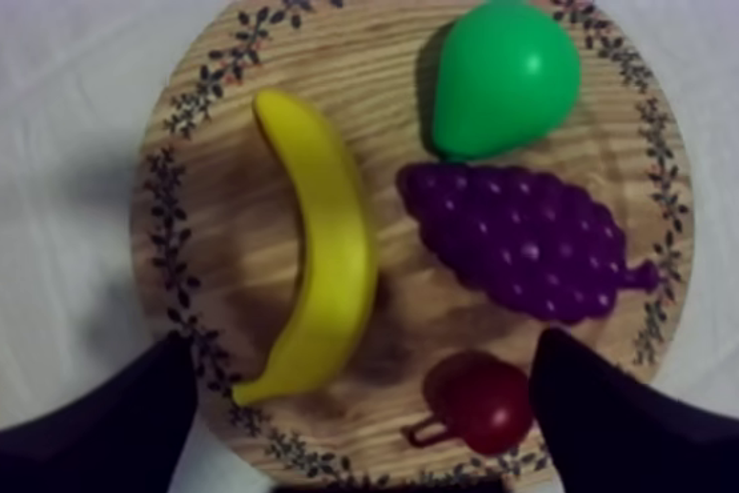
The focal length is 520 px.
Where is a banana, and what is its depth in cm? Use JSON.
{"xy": [322, 333], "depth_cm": 24.1}
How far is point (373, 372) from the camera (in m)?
0.28
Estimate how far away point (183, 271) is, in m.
0.26
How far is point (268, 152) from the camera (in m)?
0.26
